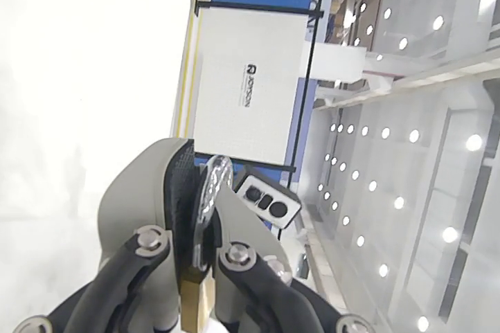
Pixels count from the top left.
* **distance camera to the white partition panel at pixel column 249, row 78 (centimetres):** 320
